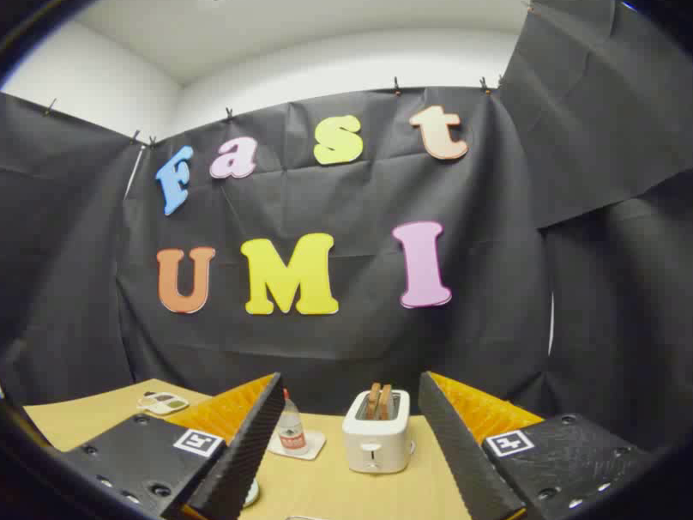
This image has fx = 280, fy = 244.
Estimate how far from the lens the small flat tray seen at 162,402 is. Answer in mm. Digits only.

641

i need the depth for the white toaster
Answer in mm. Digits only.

381

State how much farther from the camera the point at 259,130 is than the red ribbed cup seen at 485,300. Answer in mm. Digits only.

no red ribbed cup visible

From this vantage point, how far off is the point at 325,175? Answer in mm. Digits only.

936

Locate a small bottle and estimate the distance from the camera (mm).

291,430, 469 millimetres

